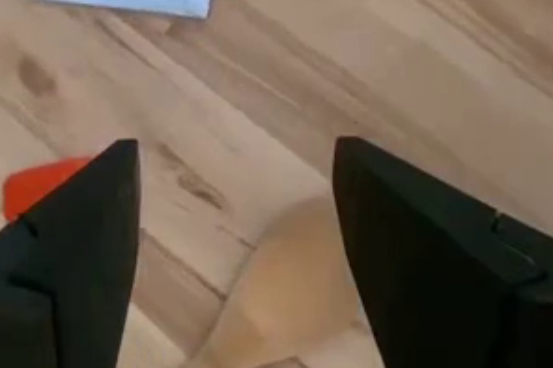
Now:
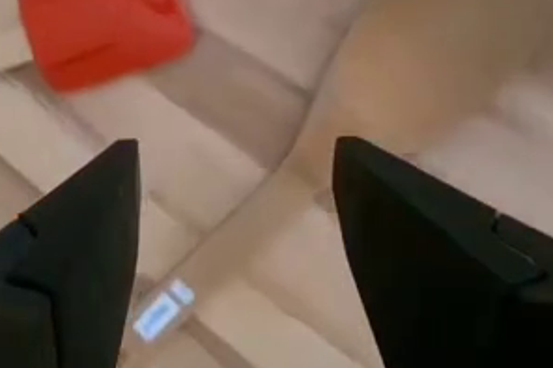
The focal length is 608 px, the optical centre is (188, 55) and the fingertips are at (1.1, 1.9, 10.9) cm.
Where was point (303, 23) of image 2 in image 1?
[223, 240]
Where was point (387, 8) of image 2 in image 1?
[283, 236]
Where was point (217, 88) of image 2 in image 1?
[155, 284]
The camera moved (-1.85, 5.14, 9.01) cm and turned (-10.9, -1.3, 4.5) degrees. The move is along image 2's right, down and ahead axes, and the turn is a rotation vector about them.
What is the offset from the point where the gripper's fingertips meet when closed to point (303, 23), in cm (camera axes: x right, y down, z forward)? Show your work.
Same point in image 1: (223, 240)
Lens distortion: small
With the camera's turn undone = (223, 240) rotated by (10.9, 1.3, -4.5) degrees = (245, 116)
Parallax in y = 116 - 23 = 93 px
Pixels from centre = 116 - 55 = 61 px
Depth = (focal length × move down - pixels from centre × move ahead) / parallax = (608 × 5.14 - 61 × 9.01) / 93 = (3125.12 - 549.61) / 93 = 2575.51 / 93 = 27.7 cm
Right of the camera = (x - centre x) × depth / focal length = (303 - 188) × 27.7 / 608 = 5.2 cm
Down from the camera = (y - centre y) × depth / focal length = (23 - 55) × 27.7 / 608 = -1.5 cm
Offset = (right, down, depth) - fingertips = (5.2, -1.5, 27.7) - (1.1, 1.9, 10.9) = (4.1, -3.4, 16.8) cm
Between the fingers? no
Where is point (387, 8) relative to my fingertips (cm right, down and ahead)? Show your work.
Same point in image 1: (283, 236)
Lens distortion: small
With the camera's turn undone = (283, 236) rotated by (10.9, 1.3, -4.5) degrees = (303, 108)
Parallax in y = 108 - 8 = 100 px
Pixels from centre = 108 - 55 = 53 px
Depth = (focal length × move down - pixels from centre × move ahead) / parallax = (608 × 5.14 - 53 × 9.01) / 100 = (3125.12 - 477.53) / 100 = 2647.59 / 100 = 26.5 cm
Right of the camera = (x - centre x) × depth / focal length = (387 - 188) × 26.5 / 608 = 8.7 cm
Down from the camera = (y - centre y) × depth / focal length = (8 - 55) × 26.5 / 608 = -2.0 cm
Offset = (right, down, depth) - fingertips = (8.7, -2.0, 26.5) - (1.1, 1.9, 10.9) = (7.6, -3.9, 15.6) cm
Between the fingers? no
